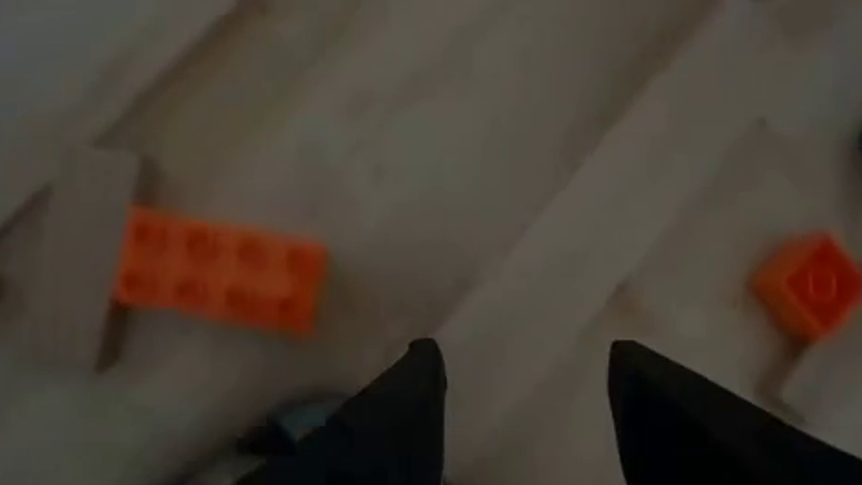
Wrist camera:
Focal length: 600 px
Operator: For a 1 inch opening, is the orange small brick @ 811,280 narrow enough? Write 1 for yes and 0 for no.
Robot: 0
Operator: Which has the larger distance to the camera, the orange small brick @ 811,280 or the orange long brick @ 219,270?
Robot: orange small brick
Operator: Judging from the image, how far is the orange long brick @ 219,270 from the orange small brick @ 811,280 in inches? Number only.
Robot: 9.0
